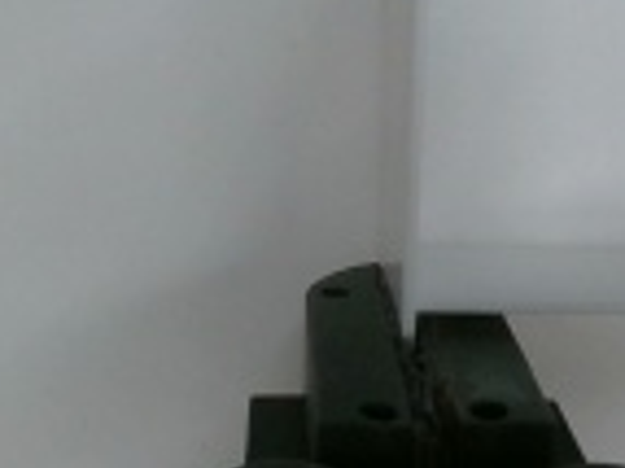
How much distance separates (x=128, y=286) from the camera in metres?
0.178

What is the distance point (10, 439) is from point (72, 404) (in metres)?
0.015

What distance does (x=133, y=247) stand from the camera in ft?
0.581

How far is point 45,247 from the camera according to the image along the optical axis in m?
0.178

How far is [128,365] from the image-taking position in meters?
0.180

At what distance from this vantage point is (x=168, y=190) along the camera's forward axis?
17.5cm

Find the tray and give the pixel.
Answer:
[404, 41]

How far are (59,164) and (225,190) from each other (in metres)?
0.031

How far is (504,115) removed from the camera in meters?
0.171

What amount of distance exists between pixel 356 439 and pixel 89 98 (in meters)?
0.110

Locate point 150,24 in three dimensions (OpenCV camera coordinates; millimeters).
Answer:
(-29, -37, 172)

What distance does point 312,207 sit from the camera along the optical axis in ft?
0.574

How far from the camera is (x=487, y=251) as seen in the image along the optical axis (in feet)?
0.553

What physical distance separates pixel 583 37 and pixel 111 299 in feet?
0.321

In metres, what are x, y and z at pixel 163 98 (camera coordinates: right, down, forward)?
(-0.027, -0.024, 0.173)
